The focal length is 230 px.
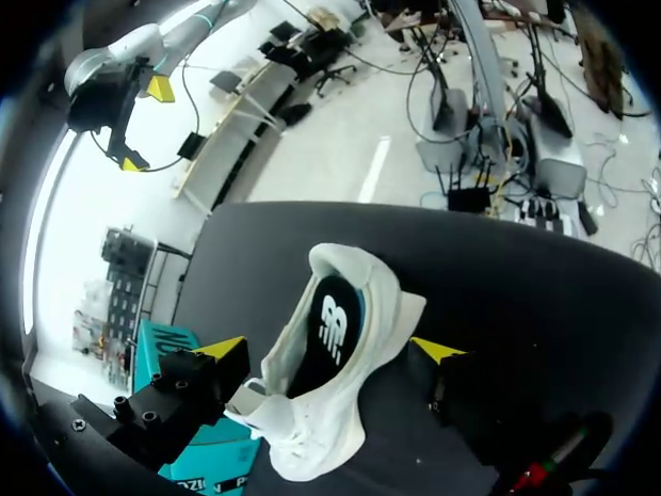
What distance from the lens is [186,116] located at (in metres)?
2.126

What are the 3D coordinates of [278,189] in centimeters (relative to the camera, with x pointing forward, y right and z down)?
(209.3, -49.9, -57.0)

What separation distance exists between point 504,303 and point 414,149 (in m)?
1.367

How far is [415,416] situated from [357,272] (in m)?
0.164

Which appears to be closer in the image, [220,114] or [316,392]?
[316,392]

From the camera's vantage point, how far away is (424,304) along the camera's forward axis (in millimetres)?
208

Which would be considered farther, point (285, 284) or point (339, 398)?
point (285, 284)

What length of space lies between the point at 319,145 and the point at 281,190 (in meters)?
0.553

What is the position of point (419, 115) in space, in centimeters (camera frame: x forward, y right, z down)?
(136.1, 65.4, -97.9)

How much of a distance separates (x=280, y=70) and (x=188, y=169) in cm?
245.9

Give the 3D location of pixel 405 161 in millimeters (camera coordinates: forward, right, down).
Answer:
(1294, 473, -547)

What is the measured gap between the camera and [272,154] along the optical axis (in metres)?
2.518

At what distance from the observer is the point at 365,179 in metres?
1.452

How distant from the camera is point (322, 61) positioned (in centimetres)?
220.3

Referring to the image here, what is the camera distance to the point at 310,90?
9.021ft

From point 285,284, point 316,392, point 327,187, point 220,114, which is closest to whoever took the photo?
point 316,392

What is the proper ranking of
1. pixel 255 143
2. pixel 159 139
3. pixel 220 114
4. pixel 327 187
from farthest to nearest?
pixel 255 143 > pixel 220 114 > pixel 159 139 > pixel 327 187

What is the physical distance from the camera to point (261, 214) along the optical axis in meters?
0.481

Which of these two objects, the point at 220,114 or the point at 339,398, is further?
the point at 220,114

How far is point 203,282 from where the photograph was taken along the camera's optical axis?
1.852 feet

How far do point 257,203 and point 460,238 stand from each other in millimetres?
449

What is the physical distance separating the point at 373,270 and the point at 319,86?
2971 millimetres

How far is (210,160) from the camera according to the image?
262.4cm
